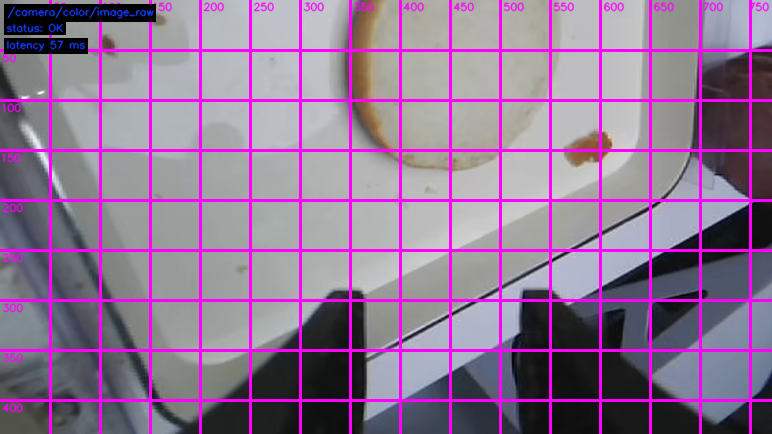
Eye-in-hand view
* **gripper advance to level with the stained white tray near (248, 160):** 10.9 cm
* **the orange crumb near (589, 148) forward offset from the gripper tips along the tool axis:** 19.2 cm
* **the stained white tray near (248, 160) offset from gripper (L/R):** Left: 6.3 cm
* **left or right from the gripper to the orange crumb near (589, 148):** Right
